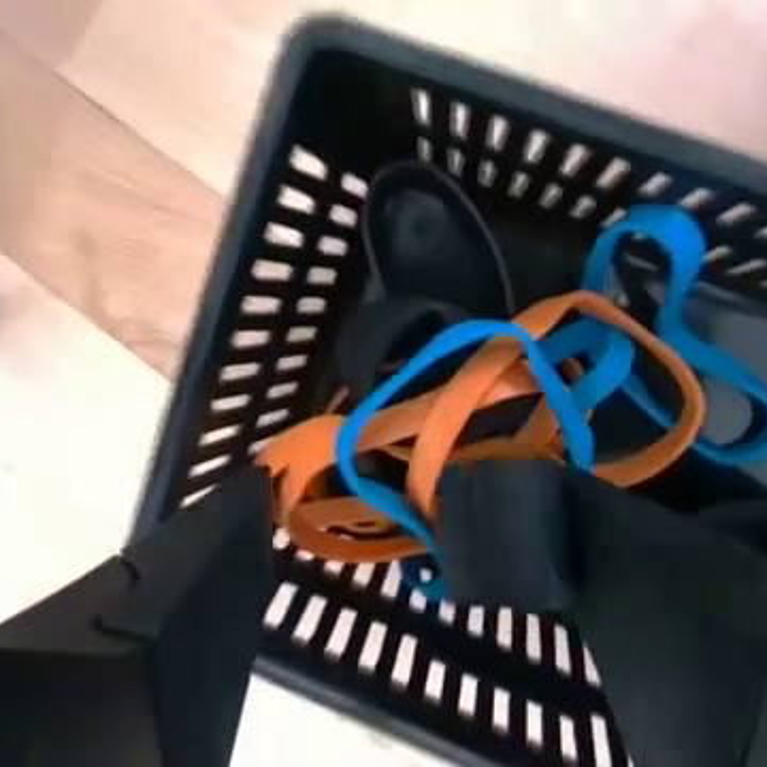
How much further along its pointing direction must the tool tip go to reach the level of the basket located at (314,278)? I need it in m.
approximately 0.054 m
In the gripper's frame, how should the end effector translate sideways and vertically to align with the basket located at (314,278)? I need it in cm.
left by 2.0 cm and up by 2.3 cm
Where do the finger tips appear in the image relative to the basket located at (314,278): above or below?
below
